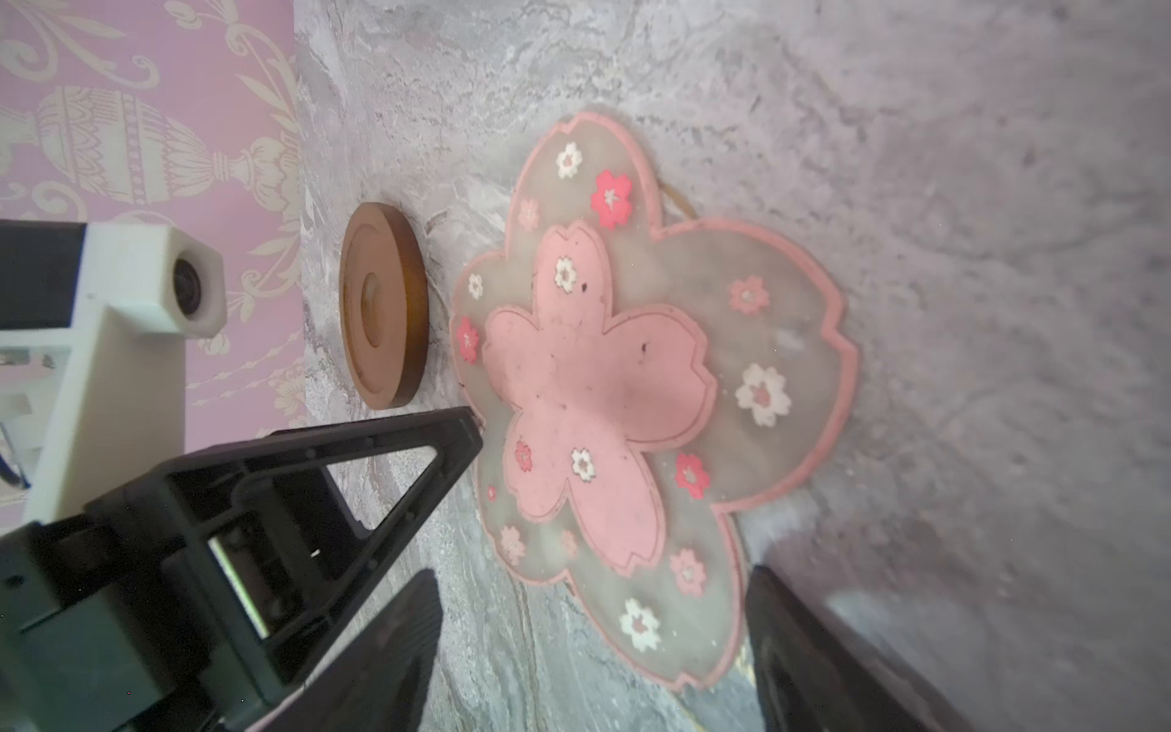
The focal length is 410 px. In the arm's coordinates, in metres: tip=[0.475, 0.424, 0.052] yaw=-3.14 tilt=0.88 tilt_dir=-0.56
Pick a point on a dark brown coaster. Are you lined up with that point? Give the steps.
Dark brown coaster: pixel (379, 303)
Where the gripper would land if lowered vertically: (657, 548)
Gap right in the picture ≈ -0.185 m
Gap up in the picture ≈ 0.073 m
Picture right, in the arm's axes = (cos(yaw), sin(yaw)) = (cos(-3.14), sin(-3.14)) = (-1.000, -0.002)
Picture up, in the arm's axes = (-sin(yaw), cos(yaw)) = (0.002, -1.000)
Move = gap right × picture right + gap up × picture up = -0.185 × (-1.000, -0.002) + 0.073 × (0.002, -1.000) = (0.185, -0.073) m
Target = tip + move = (0.475, 0.424) + (0.185, -0.073) = (0.660, 0.351) m
Length of the move = √(0.185² + (-0.073)²) = 0.199 m
Lined up (within 0.02 m)? 0.199 ≥ 0.02, so no
